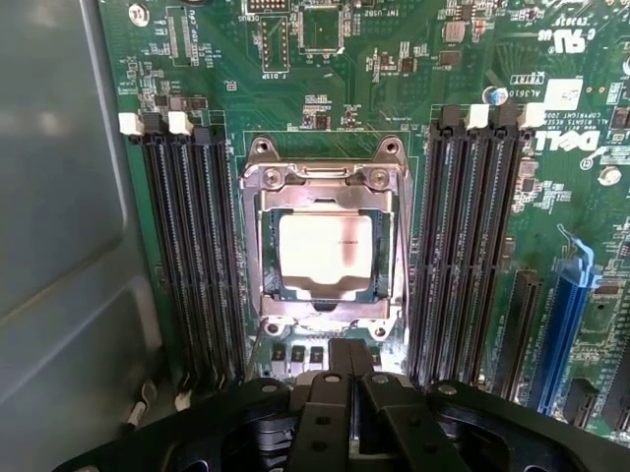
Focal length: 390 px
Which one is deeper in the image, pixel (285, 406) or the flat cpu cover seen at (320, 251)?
flat cpu cover seen at (320, 251)
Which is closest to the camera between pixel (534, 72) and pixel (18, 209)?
pixel (18, 209)
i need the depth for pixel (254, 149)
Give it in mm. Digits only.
168
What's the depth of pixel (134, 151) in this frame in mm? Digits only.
172
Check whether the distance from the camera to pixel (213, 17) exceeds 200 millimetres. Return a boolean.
false
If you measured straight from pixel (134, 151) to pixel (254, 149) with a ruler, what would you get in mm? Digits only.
55
